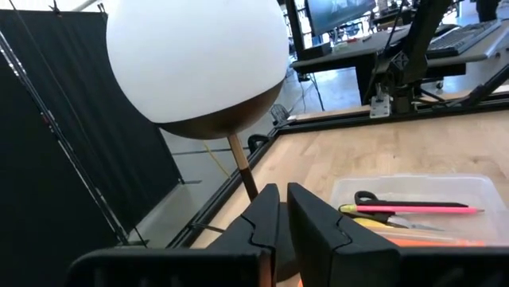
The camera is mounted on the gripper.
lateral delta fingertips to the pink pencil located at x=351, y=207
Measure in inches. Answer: 5.5 to the right
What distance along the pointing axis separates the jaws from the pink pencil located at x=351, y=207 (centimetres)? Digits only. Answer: 25.5
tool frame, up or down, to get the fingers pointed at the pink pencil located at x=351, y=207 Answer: down
